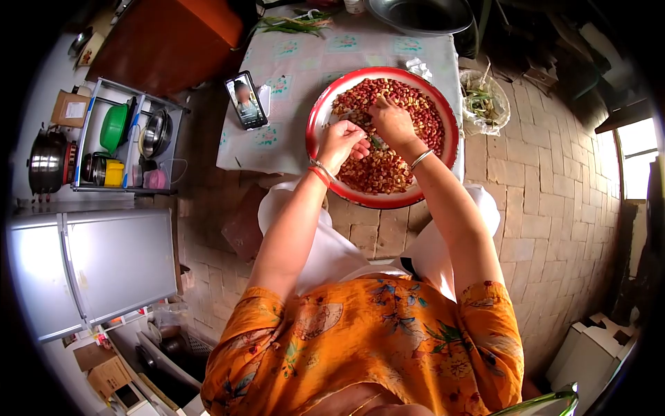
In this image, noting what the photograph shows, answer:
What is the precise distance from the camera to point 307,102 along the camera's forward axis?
51.6cm

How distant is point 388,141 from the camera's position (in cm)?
40.3

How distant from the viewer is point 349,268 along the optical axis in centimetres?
50.1

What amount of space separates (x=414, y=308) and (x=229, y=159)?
1.987 ft

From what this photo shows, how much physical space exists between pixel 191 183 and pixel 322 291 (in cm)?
130.2

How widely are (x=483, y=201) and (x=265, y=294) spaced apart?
1.396 ft

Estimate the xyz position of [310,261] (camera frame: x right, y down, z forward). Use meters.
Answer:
(-0.060, 0.110, 0.440)

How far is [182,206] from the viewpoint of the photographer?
40.09 inches

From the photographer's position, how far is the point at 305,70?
51.0cm

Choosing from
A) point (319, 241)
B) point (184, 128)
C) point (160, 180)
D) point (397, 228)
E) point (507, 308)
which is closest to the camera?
point (507, 308)

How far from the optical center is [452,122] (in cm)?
40.7

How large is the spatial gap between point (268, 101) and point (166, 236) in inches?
36.53

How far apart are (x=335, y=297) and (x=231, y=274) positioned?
1009 mm

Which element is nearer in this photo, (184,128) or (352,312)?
(352,312)

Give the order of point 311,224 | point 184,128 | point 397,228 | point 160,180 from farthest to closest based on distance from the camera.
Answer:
point 184,128 → point 160,180 → point 397,228 → point 311,224

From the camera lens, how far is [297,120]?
52.3 centimetres

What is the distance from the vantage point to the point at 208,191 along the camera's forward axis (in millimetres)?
1123

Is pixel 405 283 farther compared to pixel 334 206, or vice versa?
pixel 334 206

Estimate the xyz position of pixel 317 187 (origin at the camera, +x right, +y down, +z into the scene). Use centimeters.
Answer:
(-3.8, -3.9, 37.5)

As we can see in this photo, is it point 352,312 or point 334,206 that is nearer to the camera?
point 352,312

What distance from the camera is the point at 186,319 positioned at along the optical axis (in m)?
1.142

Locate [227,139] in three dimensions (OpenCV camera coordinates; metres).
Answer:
(-0.344, -0.217, 0.571)

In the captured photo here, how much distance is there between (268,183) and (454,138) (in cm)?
82.6
